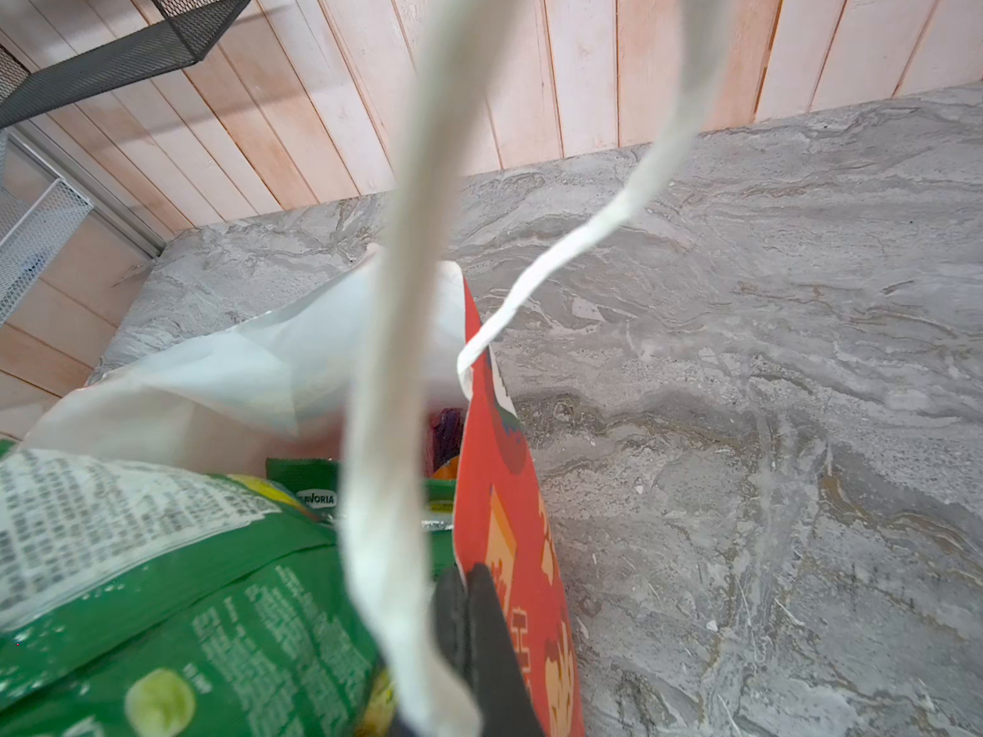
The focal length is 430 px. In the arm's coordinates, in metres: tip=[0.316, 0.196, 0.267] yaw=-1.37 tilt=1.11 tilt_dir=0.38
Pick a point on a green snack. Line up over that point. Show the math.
Green snack: at (119, 598)
Where the gripper would land: (581, 640)
Error right in the picture ≈ -0.071 m
Error up in the picture ≈ -0.001 m
Picture right, in the arm's axes = (cos(yaw), sin(yaw)) = (cos(-1.37), sin(-1.37)) = (0.199, -0.980)
Picture up, in the arm's axes = (-sin(yaw), cos(yaw)) = (0.980, 0.199)
Move = error right · picture right + error up · picture up = -0.071 · (0.199, -0.980) + (-0.001) · (0.980, 0.199) = (-0.015, 0.069) m
New position = tip + move = (0.316, 0.196) + (-0.015, 0.069) = (0.301, 0.265) m
Distance to move = √((-0.015)² + 0.069²) = 0.071 m
Lined up before the move (within 0.02 m)? 0.071 ≥ 0.02, so no
